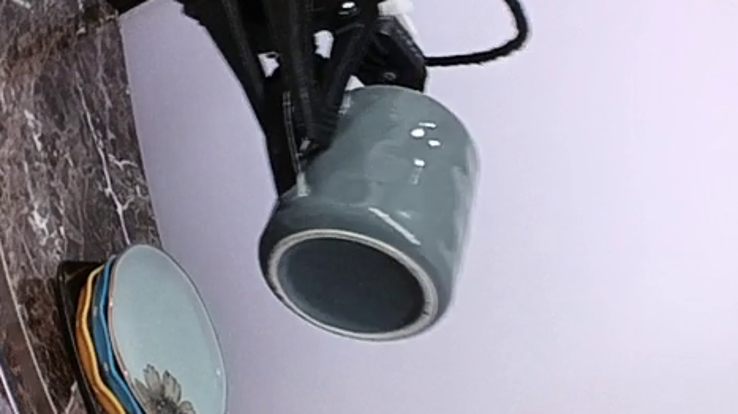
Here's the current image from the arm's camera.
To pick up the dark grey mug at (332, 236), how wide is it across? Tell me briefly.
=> Just about 67 mm.
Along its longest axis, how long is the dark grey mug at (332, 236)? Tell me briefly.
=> 106 mm end to end.
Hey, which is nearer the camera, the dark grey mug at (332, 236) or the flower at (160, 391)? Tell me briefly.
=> The dark grey mug.
